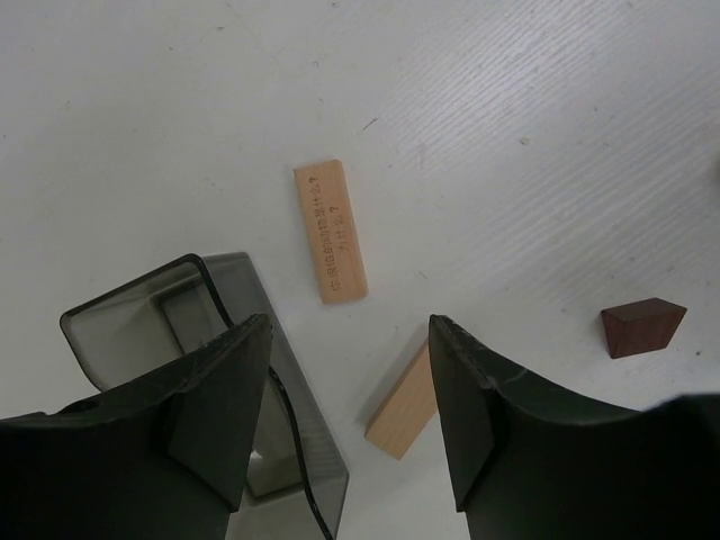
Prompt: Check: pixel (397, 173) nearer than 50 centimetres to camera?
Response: yes

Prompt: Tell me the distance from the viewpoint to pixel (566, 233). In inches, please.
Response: From the viewpoint of this photo, pixel (566, 233) is 9.2 inches away.

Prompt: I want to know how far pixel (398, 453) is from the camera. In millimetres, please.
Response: The distance between the lens and pixel (398, 453) is 250 millimetres.

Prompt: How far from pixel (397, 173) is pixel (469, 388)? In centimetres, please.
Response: Pixel (469, 388) and pixel (397, 173) sit about 17.1 centimetres from each other.

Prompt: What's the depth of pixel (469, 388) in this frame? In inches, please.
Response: The range from the camera to pixel (469, 388) is 3.5 inches.

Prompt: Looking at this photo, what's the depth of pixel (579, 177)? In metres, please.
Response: The camera sees pixel (579, 177) at a depth of 0.229 metres.

